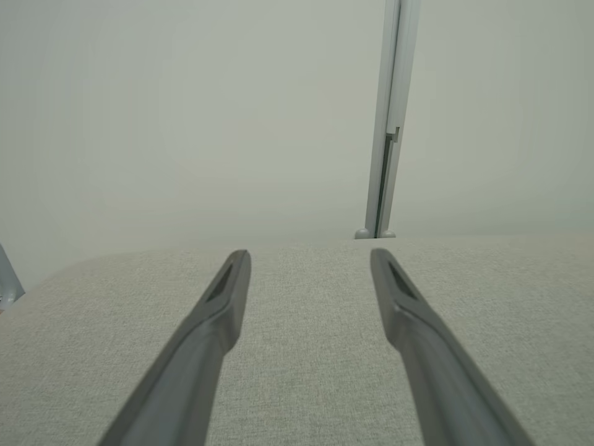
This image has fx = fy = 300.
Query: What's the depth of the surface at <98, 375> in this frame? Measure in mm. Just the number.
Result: 255
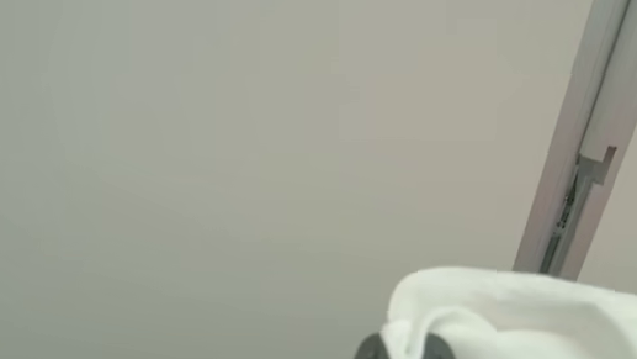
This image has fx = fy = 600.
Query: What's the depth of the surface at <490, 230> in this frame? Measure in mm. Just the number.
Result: 560
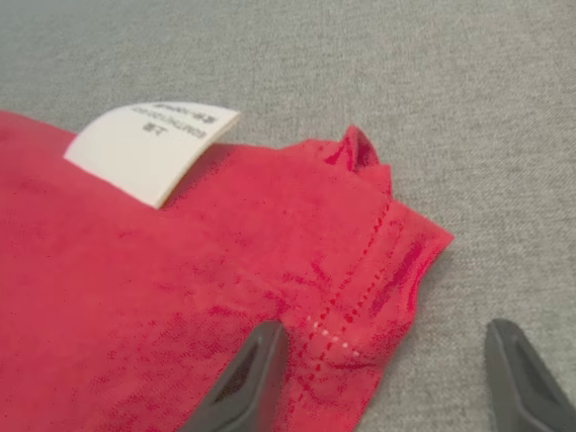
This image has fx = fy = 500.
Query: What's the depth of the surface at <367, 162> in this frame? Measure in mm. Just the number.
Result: 128
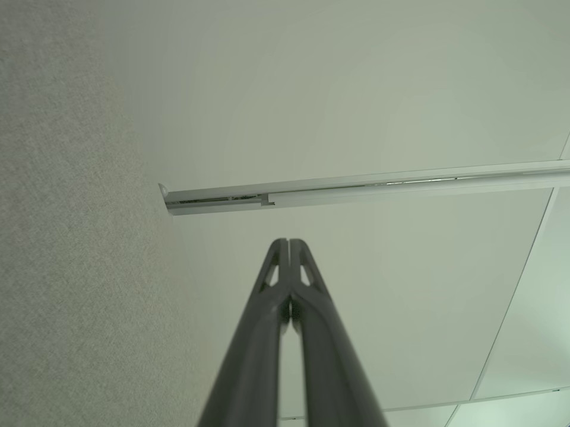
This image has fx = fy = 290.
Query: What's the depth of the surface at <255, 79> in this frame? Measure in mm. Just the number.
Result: 622
